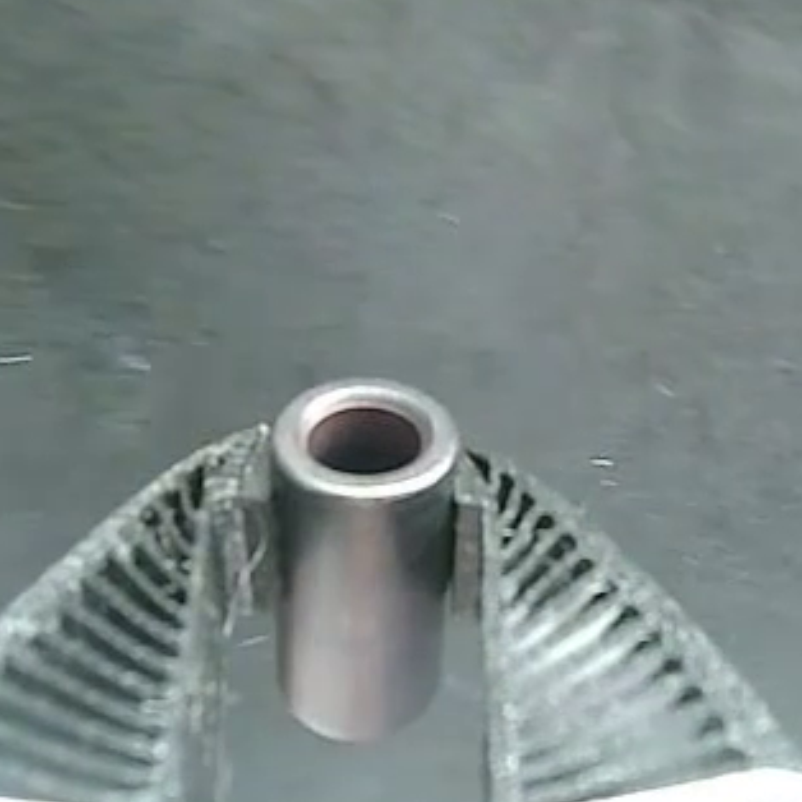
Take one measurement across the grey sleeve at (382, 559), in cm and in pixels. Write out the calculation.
True size ≈ 1.8 cm
Edges: (277, 564), (453, 556)
Size in pixels = √((453 − 277)² + (564 − 556)²) = 176 px
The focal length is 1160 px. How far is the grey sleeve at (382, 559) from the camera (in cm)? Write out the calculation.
Distance from the camera = focal length × true size / size in pixels = 1160 × 1.8 / 176 = 11.9 cm
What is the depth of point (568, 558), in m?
0.109
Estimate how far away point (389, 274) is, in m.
0.225
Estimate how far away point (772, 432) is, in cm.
24.3
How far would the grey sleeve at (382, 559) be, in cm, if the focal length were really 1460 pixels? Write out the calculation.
Distance from the camera = focal length × true size / size in pixels = 1460 × 1.8 / 176 = 14.9 cm
